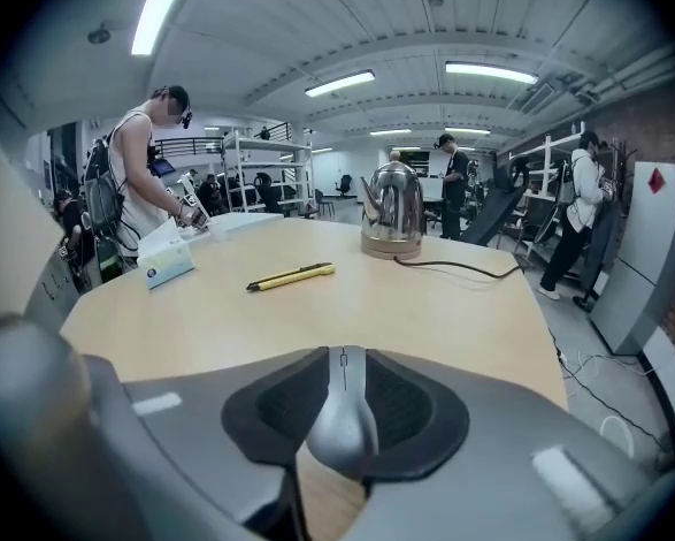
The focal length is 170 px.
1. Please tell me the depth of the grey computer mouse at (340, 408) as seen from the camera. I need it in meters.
0.13 m
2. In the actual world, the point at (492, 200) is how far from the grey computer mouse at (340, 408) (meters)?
0.95 m
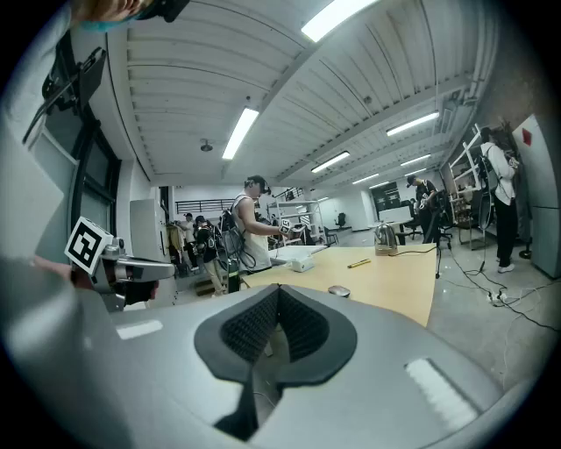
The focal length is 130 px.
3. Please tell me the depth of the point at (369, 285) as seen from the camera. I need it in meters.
0.47 m
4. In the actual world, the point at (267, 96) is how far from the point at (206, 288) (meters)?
3.68 m
